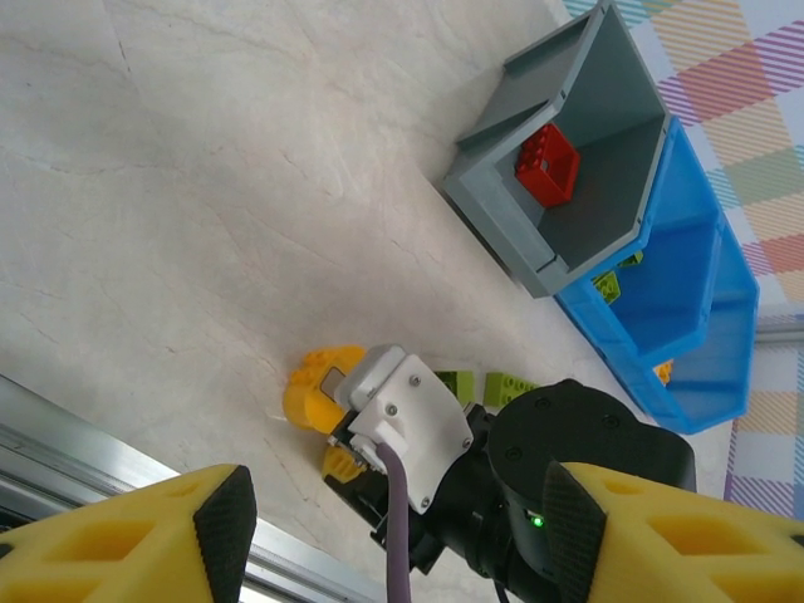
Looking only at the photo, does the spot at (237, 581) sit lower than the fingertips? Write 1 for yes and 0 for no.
1
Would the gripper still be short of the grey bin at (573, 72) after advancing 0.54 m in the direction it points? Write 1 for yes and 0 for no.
0
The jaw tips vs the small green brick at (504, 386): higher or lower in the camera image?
lower
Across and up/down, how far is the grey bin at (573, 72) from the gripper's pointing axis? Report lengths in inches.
5.8 in right; 2.6 in up
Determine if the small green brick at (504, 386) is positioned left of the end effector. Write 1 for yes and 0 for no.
0
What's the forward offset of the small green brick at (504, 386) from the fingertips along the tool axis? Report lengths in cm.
30.6 cm
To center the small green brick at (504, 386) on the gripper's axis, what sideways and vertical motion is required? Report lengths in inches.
4.0 in right; 7.7 in down
